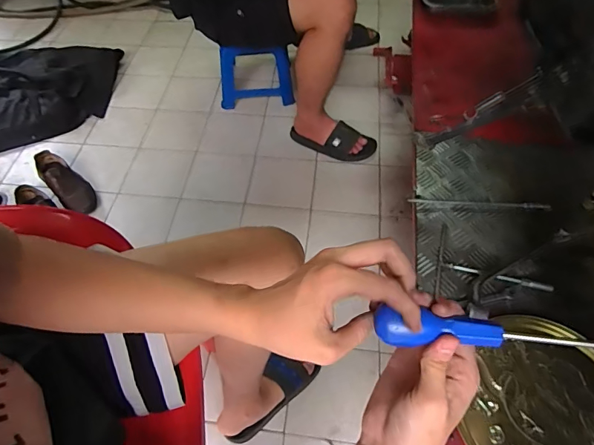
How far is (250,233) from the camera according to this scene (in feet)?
1.820

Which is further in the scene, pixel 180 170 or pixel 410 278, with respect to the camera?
pixel 180 170

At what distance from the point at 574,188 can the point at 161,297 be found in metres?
0.798

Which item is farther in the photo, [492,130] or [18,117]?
[18,117]

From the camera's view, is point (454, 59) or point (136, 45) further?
point (136, 45)

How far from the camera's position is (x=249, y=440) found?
86.4cm

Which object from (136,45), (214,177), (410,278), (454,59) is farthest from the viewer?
(136,45)

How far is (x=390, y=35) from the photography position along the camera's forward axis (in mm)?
1830

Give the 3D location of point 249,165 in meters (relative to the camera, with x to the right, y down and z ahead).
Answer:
(-0.157, -0.186, 1.335)

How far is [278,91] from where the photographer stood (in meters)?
1.489

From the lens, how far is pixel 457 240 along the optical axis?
770 mm

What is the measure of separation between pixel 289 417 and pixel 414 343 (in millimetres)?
662

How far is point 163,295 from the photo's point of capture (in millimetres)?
346

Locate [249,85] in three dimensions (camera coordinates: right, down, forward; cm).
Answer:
(-18.3, -51.9, 156.1)

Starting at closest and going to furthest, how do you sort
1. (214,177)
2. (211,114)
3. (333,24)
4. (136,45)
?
1. (333,24)
2. (214,177)
3. (211,114)
4. (136,45)

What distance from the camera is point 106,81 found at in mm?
1500

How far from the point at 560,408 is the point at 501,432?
0.101 meters

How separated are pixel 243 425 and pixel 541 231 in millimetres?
675

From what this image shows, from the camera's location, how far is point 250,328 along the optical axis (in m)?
0.332

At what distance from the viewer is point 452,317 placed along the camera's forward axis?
32.8 cm

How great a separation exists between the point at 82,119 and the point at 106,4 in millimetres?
836

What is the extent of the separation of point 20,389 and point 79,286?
0.100 meters

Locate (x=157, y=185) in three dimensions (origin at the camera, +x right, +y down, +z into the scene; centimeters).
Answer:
(-44.0, -11.6, 128.8)
